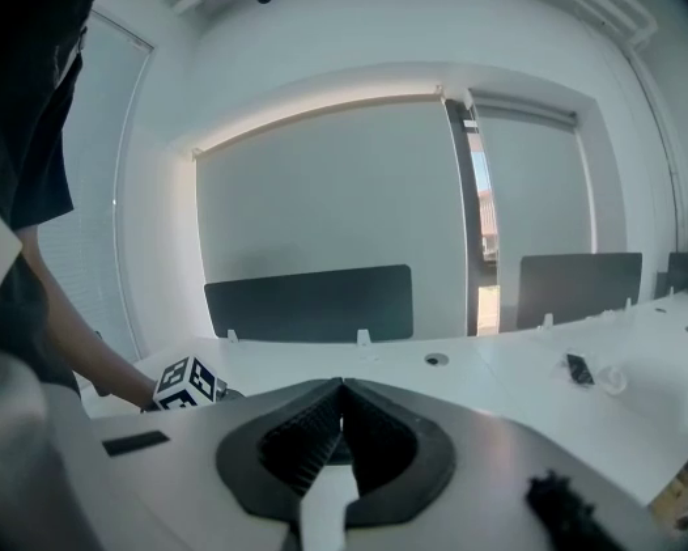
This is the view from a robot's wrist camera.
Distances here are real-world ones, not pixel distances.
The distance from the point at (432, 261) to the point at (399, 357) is 388 millimetres.
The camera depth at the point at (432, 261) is 708 millimetres.
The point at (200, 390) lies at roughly 210 millimetres from the camera.
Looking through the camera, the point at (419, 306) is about 735 millimetres away.
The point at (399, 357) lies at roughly 517 millimetres from the camera.
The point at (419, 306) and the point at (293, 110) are 1003 millimetres apart.
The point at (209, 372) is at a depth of 251 millimetres.
